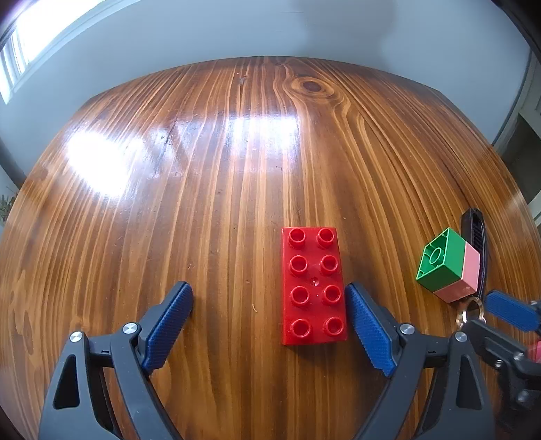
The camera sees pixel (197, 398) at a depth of 82 millimeters.
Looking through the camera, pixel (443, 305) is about 107 millimeters away.
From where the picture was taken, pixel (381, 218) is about 145 millimeters away.
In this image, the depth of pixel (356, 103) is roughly 244 millimeters.
